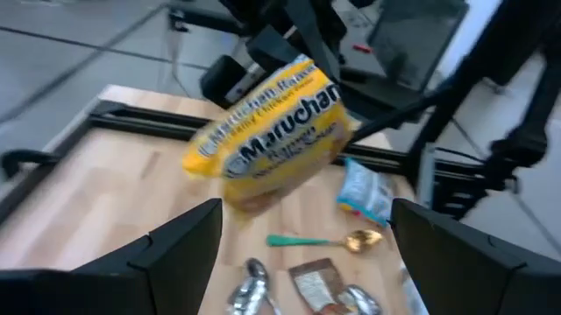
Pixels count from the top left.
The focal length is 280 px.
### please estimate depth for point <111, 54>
The depth is 106.7 in.

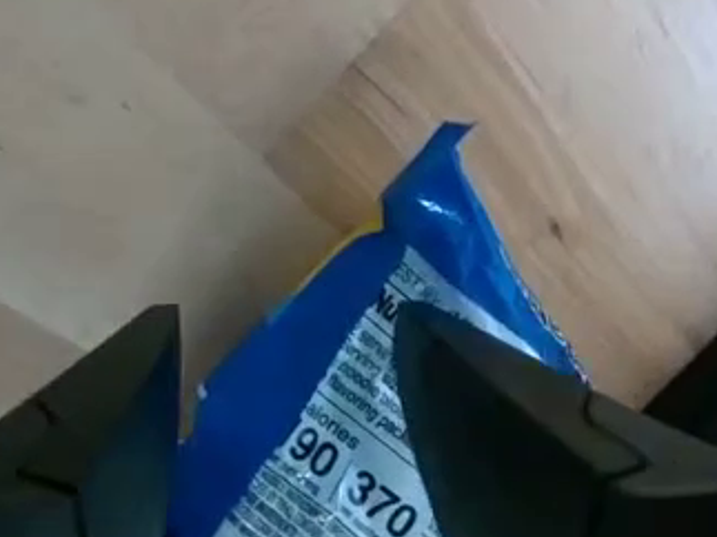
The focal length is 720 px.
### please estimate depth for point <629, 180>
The depth is 6.9 in.

